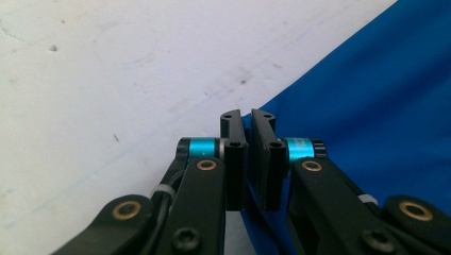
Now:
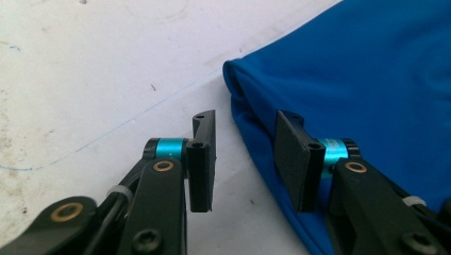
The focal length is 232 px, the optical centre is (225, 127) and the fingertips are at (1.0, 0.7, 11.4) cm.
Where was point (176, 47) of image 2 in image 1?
[141, 93]
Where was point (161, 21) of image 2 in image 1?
[128, 66]
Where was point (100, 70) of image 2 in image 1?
[64, 122]
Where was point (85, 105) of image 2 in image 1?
[47, 160]
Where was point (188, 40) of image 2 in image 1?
[154, 85]
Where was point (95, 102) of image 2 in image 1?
[56, 157]
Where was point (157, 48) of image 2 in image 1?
[123, 95]
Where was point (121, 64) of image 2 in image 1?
[86, 114]
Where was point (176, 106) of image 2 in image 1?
[137, 158]
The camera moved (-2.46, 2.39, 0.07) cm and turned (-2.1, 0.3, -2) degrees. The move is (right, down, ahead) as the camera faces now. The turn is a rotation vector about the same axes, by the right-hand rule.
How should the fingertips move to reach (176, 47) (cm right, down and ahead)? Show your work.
Match in image 1: (141, 93)
Lens distortion: small
With the camera's turn undone = (141, 93) rotated by (2.1, -0.3, 2) degrees = (140, 81)
Shift in x = 140 - 176 = -36 px
Pixels from centre = 140 - 225 = -85 px
Depth = (focal length * move right - pixels from centre * move ahead) / shift = (232 * (-2.46) - (-85) * 0.07) / (-36) = (-570.72 - (-5.95)) / (-36) = -564.77 / (-36) = 15.7 cm
Right of the camera = (x - centre x) * depth / focal length = (176 - 225) * 15.7 / 232 = -3.3 cm
Down from the camera = (y - centre y) * depth / focal length = (47 - 127) * 15.7 / 232 = -5.4 cm
From the fingertips = (right, down, depth) - fingertips = (-3.3, -5.4, 15.7) - (1.0, 0.7, 11.4) = (-4.3, -6.1, 4.3) cm
Between the fingers? no
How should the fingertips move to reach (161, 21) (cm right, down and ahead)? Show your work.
Match in image 1: (128, 66)
Lens distortion: small
With the camera's turn undone = (128, 66) rotated by (2.1, -0.3, 2) degrees = (128, 53)
Shift in x = 128 - 161 = -33 px
Pixels from centre = 128 - 225 = -97 px
Depth = (focal length * move right - pixels from centre * move ahead) / shift = (232 * (-2.46) - (-97) * 0.07) / (-33) = (-570.72 - (-6.79)) / (-33) = -563.93 / (-33) = 17.1 cm
Right of the camera = (x - centre x) * depth / focal length = (161 - 225) * 17.1 / 232 = -4.7 cm
Down from the camera = (y - centre y) * depth / focal length = (21 - 127) * 17.1 / 232 = -7.8 cm
From the fingertips = (right, down, depth) - fingertips = (-4.7, -7.8, 17.1) - (1.0, 0.7, 11.4) = (-5.7, -8.5, 5.7) cm
Between the fingers? no
